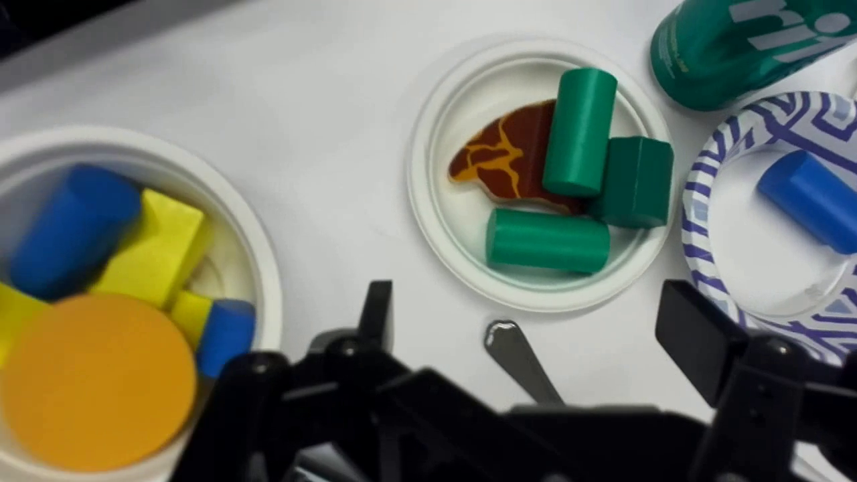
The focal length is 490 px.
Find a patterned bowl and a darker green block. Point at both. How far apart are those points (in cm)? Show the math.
Patterned bowl: at (699, 194), depth ≈ 25.6 cm
Darker green block: at (636, 180), depth ≈ 24.8 cm
Gap in the image plane ≈ 3.7 cm
Depth gap = 25.6 - 24.8 = 0.8 cm
Straight-line distance = sqrt(gap in the image plane^2 + depth gap^2) = sqrt(3.7^2 + 0.8^2) = 3.8 cm
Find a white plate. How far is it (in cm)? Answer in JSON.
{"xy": [428, 187], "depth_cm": 26.9}
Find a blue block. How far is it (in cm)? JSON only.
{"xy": [813, 201], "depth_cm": 28.2}
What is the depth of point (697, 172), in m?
0.258
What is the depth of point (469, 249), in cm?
27.6
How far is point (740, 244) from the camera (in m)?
0.293
